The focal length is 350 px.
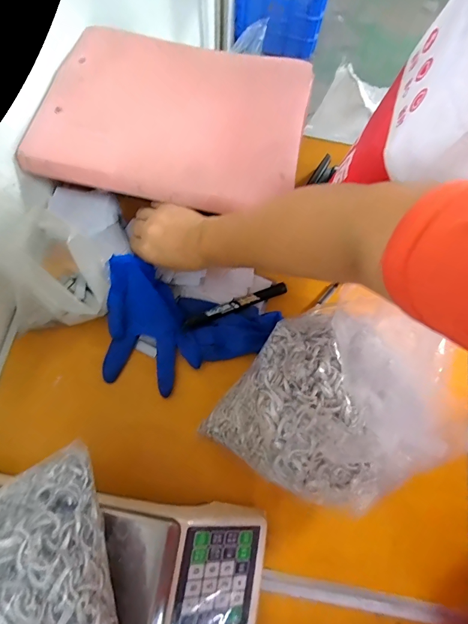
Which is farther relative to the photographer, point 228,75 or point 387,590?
point 228,75

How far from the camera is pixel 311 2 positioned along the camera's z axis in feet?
4.36

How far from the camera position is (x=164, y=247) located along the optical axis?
1.275ft

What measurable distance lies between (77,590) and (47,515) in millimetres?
52

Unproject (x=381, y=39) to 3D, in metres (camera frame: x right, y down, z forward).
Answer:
(0.571, -1.054, 1.354)

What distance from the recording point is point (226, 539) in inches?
13.46

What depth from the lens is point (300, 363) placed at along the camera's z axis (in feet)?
1.10

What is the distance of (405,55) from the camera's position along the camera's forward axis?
4.399ft

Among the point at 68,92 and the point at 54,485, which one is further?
the point at 68,92

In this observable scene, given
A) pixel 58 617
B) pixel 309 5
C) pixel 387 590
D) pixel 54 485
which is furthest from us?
pixel 309 5

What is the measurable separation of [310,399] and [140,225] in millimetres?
272

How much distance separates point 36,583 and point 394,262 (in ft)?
0.96

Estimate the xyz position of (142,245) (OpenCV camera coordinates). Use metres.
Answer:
(-0.102, -0.074, 0.390)

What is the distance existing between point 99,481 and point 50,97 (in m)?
0.45

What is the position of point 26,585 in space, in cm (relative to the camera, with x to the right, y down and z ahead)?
(-12.7, 16.8, 21.5)

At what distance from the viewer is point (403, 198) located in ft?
0.72

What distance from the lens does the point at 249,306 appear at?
459 mm

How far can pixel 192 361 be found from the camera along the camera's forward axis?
1.454 feet

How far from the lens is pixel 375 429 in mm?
269

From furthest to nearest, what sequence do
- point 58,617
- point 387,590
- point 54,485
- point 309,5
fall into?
1. point 309,5
2. point 387,590
3. point 54,485
4. point 58,617

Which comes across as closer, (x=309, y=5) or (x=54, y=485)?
(x=54, y=485)

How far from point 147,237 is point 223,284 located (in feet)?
0.42

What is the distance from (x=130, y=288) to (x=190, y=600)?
1.049ft
